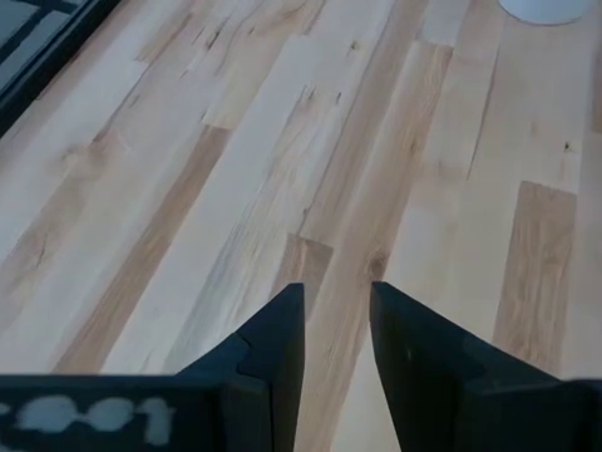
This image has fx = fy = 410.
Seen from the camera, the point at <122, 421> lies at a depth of 4 centimetres.
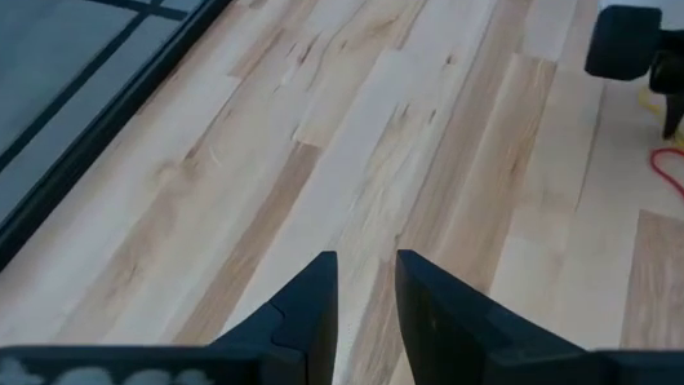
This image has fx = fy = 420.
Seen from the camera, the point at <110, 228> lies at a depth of 38 centimetres.
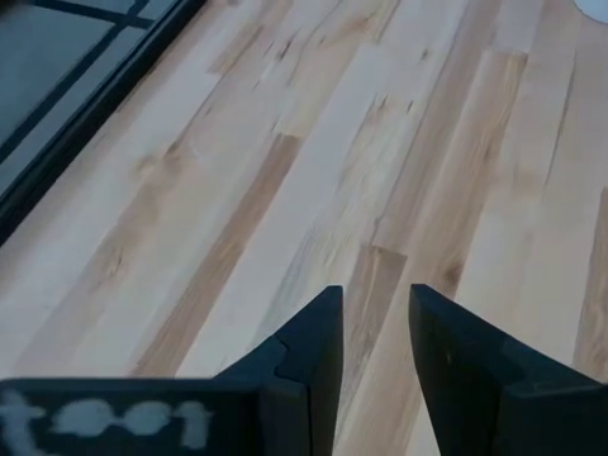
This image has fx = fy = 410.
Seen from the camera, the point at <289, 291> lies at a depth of 33 centimetres.
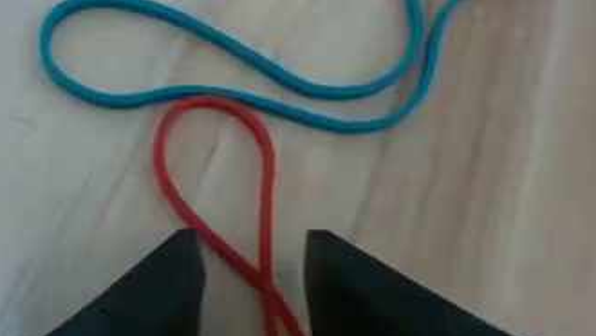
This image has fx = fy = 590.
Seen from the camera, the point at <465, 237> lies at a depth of 12 centimetres.
